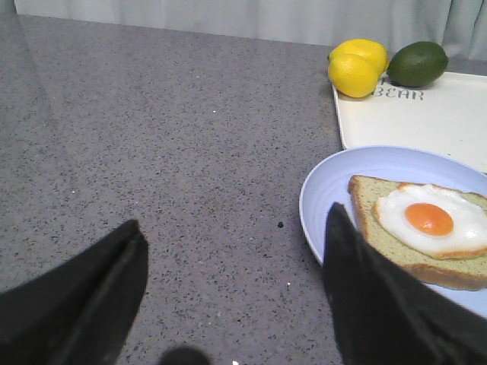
1. Reading the photo right to left like a line of Arabic text, do you come to the avocado before or after the photo's centre?
before
2. If I add a logo on one half, which half keeps it off the avocado, left or right?
left
